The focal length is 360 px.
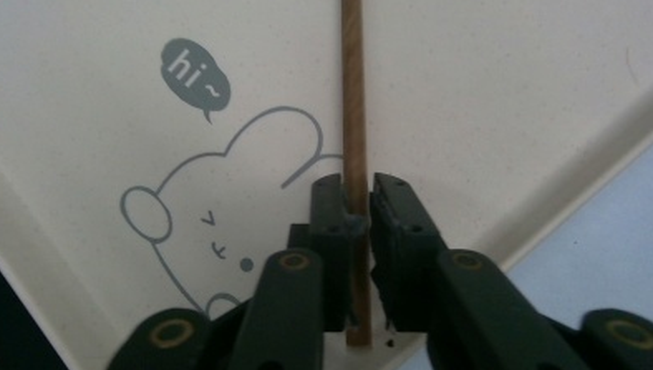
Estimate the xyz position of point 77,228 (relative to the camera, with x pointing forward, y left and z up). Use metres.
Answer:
(0.125, 0.087, -0.015)

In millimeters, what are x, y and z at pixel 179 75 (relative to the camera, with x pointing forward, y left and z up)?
(128, 52, 39)

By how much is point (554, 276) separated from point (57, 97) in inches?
7.23

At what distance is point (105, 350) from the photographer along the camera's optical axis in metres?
0.117

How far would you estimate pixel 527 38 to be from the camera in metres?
0.121

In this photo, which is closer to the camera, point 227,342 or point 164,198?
point 227,342

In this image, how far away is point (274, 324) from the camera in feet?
0.182

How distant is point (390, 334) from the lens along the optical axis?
0.099 meters

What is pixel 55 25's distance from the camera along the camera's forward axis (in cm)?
13.4

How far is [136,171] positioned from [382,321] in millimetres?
96

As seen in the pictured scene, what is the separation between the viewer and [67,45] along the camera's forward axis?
5.24 inches

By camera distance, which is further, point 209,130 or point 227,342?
point 209,130

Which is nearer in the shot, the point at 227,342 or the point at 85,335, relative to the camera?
the point at 227,342

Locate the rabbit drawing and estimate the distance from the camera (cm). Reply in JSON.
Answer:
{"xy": [216, 209], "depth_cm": 12.2}

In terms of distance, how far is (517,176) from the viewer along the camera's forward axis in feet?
0.385

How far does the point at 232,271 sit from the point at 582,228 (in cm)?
11.6

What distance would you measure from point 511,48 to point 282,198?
9.3 centimetres

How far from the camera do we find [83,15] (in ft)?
0.439
